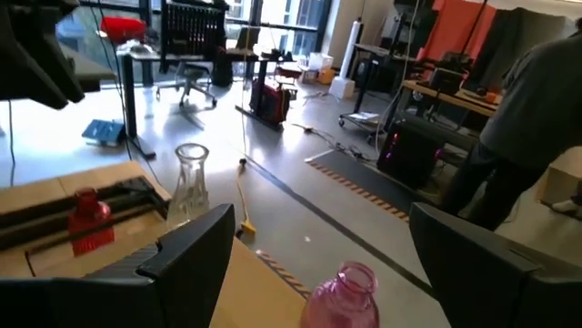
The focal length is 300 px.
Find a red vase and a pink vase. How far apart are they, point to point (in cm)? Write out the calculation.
Red vase: pixel (89, 215), depth ≈ 44.8 cm
Pink vase: pixel (340, 306), depth ≈ 21.5 cm
Difference in the image plane ≈ 35.1 cm
Depth difference = 44.8 - 21.5 = 23.3 cm
Straight-line distance = √(difference in the image plane² + depth difference²) = √(35.1² + 23.3²) = 42.1 cm
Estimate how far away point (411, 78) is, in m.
2.990
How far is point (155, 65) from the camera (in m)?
3.409
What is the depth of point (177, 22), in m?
1.905
